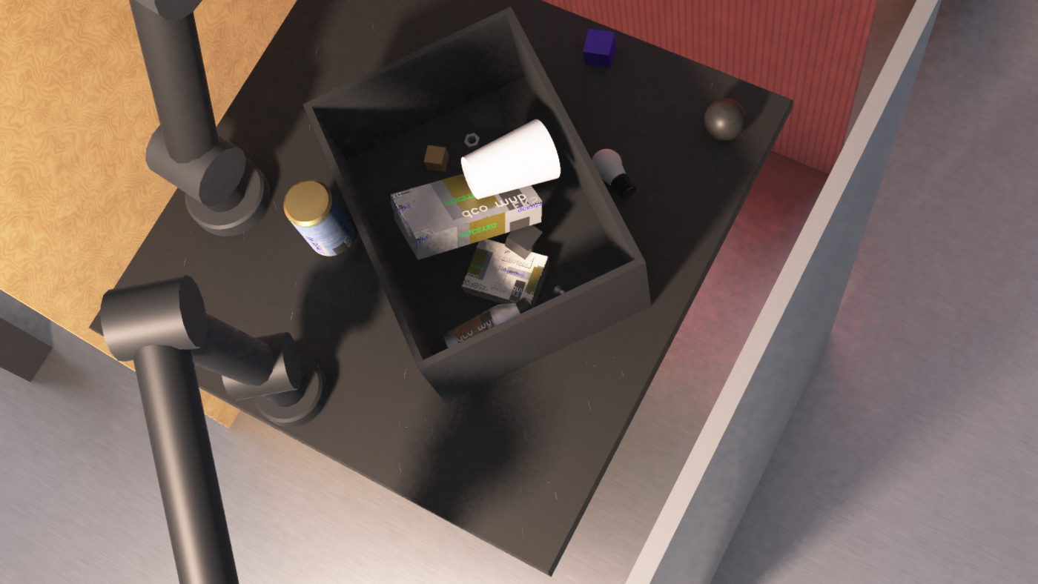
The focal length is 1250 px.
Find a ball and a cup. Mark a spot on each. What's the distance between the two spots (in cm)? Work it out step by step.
Ball: pixel (725, 119), depth ≈ 166.9 cm
Cup: pixel (512, 161), depth ≈ 158.4 cm
Gap in the image plane ≈ 29.1 cm
Depth gap = 166.9 − 158.4 = 8.5 cm
Total distance = √(gap in the image plane² + depth gap²) = √(29.1² + 8.5²) = 30.3 cm
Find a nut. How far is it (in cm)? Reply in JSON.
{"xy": [472, 137], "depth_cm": 176.4}
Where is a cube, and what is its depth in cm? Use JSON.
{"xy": [599, 48], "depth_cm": 174.8}
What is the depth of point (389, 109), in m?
1.71
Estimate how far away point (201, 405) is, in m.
1.24
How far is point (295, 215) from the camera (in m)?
1.64
